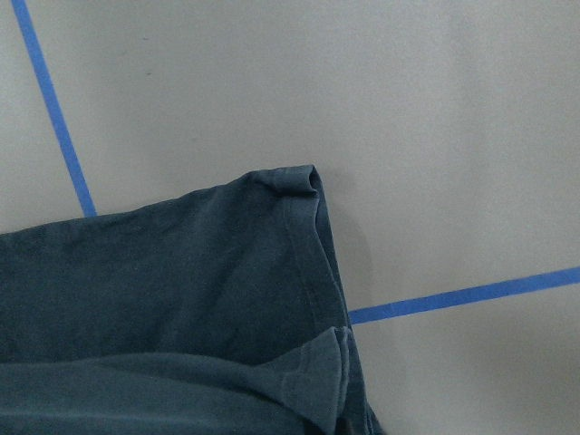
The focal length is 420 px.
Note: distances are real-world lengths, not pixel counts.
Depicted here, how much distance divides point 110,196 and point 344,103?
0.168 metres

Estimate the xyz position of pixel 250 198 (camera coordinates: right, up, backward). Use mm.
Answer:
(-25, 11, -261)

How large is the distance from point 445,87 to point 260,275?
157 millimetres

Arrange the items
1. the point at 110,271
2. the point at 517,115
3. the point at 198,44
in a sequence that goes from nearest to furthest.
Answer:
1. the point at 517,115
2. the point at 198,44
3. the point at 110,271

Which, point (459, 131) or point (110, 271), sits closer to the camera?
point (459, 131)

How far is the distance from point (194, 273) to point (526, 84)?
22.8 centimetres

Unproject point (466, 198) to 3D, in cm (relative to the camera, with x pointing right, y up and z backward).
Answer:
(10.4, 1.0, -24.9)

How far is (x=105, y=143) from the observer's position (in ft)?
0.921

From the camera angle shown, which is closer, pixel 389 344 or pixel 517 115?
pixel 517 115

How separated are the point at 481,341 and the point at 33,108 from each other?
1.090 ft

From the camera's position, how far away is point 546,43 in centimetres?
22.9

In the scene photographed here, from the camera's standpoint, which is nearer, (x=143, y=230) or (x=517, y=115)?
(x=517, y=115)

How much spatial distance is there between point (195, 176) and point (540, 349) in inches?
9.48

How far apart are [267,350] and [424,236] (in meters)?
0.123

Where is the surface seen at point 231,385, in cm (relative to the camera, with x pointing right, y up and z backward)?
(-3.5, -9.9, -24.5)

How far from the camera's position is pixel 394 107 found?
0.811 feet

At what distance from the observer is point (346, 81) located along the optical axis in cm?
24.9

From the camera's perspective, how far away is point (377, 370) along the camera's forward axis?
275mm

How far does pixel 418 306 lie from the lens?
0.263 m

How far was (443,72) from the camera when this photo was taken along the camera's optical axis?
0.788 feet

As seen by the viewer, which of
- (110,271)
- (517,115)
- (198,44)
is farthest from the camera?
(110,271)

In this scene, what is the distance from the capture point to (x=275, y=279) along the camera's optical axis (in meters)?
0.265

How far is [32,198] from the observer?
0.296 m
